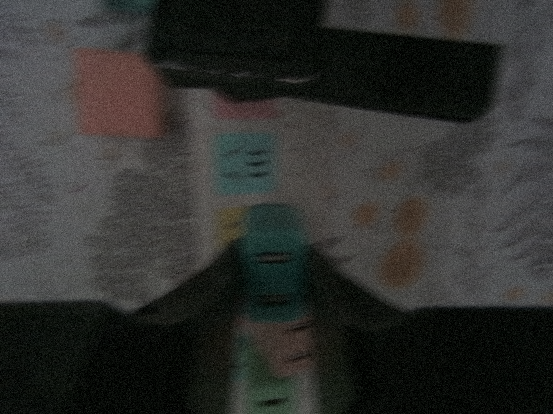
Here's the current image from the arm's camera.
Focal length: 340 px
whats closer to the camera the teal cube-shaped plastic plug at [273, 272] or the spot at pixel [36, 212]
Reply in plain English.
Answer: Of the teal cube-shaped plastic plug at [273, 272] and the spot at pixel [36, 212], the lower depth value goes to the teal cube-shaped plastic plug at [273, 272].
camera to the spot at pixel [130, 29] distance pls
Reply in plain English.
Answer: The z-distance from the camera to the spot at pixel [130, 29] is 7.4 inches.
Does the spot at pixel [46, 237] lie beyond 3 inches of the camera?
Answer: yes
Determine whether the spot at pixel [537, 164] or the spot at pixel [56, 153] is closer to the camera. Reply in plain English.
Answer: When the spot at pixel [537, 164] and the spot at pixel [56, 153] are compared by distance to the camera, the closer is the spot at pixel [56, 153].
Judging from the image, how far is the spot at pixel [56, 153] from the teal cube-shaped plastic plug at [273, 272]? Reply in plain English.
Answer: Straight-line distance, the spot at pixel [56, 153] to the teal cube-shaped plastic plug at [273, 272]: 5.9 inches.
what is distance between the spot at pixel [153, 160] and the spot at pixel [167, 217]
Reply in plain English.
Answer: Straight-line distance, the spot at pixel [153, 160] to the spot at pixel [167, 217]: 1.5 inches.
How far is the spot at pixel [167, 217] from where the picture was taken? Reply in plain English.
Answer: Judging by eye, the spot at pixel [167, 217] is 8.6 inches from the camera.
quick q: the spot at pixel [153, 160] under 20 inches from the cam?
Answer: yes
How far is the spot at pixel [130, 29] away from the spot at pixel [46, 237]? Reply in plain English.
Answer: In the real scene, the spot at pixel [130, 29] and the spot at pixel [46, 237] are separated by 5.2 inches, point to point.
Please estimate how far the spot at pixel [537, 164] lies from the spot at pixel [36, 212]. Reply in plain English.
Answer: The distance of the spot at pixel [537, 164] from the spot at pixel [36, 212] is about 14.8 inches.
